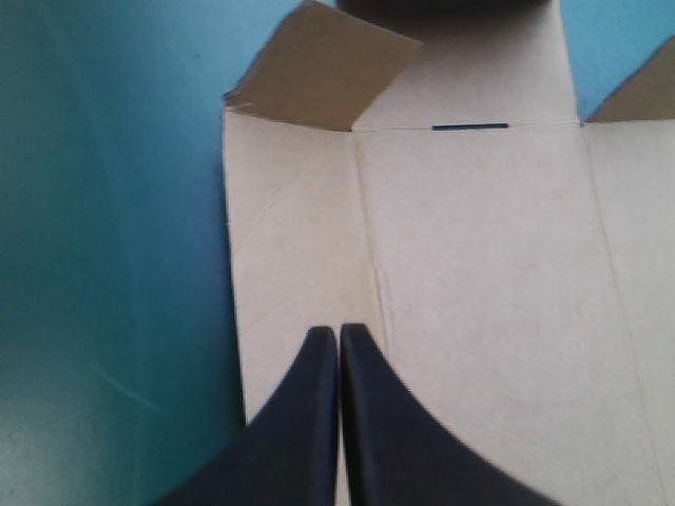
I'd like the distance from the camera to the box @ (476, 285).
Around 35.9 cm.
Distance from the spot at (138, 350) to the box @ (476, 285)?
I get 22.2 cm.
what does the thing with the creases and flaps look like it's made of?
thin cardboard
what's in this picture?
an opened-out box with its folds and flaps showing lies on a teal surface, with dark gripper fingers poking in from the bottom.
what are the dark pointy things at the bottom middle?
the gripper's fingers
